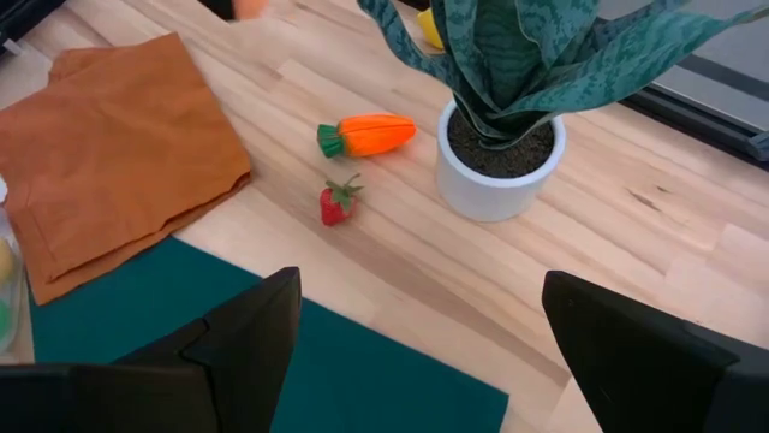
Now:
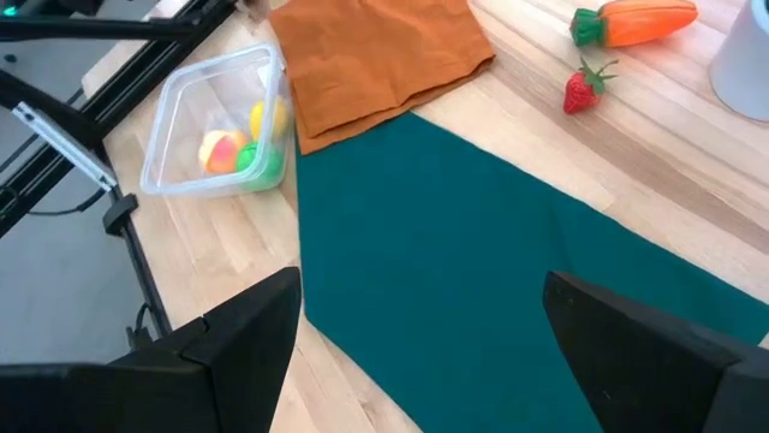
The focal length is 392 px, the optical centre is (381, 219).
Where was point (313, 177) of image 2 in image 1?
[54, 333]
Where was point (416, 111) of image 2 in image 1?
[178, 234]
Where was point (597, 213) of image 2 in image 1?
[364, 328]
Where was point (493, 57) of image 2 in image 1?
[251, 170]
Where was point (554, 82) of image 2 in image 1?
[313, 193]
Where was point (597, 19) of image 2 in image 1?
[337, 136]
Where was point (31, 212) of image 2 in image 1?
out of view
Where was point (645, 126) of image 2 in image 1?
[395, 233]
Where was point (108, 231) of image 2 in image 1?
out of view
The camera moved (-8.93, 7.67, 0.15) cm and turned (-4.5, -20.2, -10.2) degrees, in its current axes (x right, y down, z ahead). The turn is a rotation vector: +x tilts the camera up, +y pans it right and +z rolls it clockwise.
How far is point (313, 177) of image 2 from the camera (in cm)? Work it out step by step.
In image 1: (54, 333)
Lens distortion: small
With the camera's turn undone = (54, 333) rotated by (4.5, 20.2, 10.2) degrees = (234, 245)
Disparity in x = 234 - 313 = -79 px
Pixels from centre = 234 - 381 = -147 px
Depth = (focal length × move right - pixels from centre × move ahead) / disparity = (392 × (-8.93) - (-147) × 0.15) / (-79) = (-3500.56 - (-22.05)) / (-79) = -3478.51 / (-79) = 44.0 cm
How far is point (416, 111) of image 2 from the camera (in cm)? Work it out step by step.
In image 1: (178, 234)
Lens distortion: small
With the camera's turn undone = (178, 234) rotated by (4.5, 20.2, 10.2) degrees = (334, 182)
Disparity in x = 334 - 416 = -82 px
Pixels from centre = 334 - 381 = -47 px
Depth = (focal length × move right - pixels from centre × move ahead) / disparity = (392 × (-8.93) - (-47) × 0.15) / (-82) = (-3500.56 - (-7.05)) / (-82) = -3493.51 / (-82) = 42.6 cm
